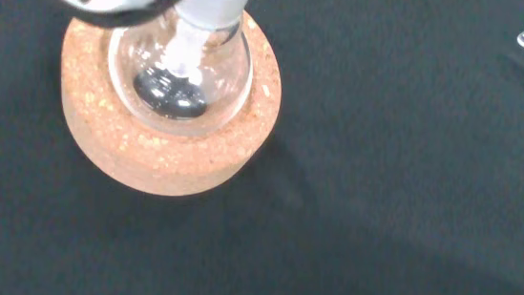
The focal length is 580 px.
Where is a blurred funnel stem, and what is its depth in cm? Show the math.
Position in the image: (205, 8)
Edges: (178, 11), (241, 11)
Size in the image = 241 - 178 = 63 px
Physical size: about 1.8 cm
Distance = focal length * physical size / size in the image = 580 * 1.8 / 63 = 16.6 cm
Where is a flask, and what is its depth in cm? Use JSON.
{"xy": [180, 74], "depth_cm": 19.6}
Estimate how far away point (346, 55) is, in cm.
27.9
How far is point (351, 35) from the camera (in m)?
0.283
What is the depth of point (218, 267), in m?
0.231
